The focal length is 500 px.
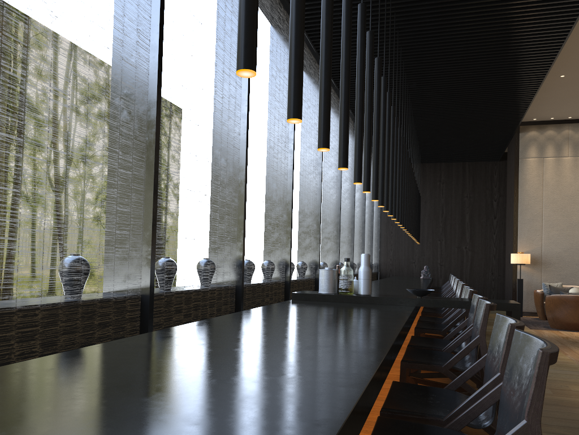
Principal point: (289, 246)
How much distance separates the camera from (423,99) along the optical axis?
885 cm

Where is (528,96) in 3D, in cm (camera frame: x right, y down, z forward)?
(404, -255, 847)

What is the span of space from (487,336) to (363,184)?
15.0 feet

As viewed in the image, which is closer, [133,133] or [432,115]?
[133,133]

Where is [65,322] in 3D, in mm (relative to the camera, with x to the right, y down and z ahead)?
(-1120, 376, 2501)

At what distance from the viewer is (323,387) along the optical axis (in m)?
1.30

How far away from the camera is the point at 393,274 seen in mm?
14479

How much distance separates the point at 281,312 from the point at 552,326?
716 centimetres

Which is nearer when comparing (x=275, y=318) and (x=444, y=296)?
(x=275, y=318)

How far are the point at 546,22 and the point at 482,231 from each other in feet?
27.9

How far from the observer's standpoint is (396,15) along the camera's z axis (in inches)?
231

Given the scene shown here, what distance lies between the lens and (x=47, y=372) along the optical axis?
1.38m

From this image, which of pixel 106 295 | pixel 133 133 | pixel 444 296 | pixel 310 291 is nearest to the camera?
pixel 106 295

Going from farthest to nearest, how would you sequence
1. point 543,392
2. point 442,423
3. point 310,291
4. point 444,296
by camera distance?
point 444,296, point 310,291, point 442,423, point 543,392

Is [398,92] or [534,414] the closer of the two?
[534,414]

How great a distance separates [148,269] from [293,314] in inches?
36.9

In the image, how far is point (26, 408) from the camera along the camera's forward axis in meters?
1.05

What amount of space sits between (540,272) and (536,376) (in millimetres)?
10534

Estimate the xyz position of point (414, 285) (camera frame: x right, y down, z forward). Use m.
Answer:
(1.94, 0.60, 7.79)

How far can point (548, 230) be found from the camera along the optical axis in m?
10.6

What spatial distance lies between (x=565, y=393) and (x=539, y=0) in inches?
164

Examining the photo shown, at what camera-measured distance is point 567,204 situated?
415 inches

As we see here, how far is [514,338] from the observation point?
1.64m
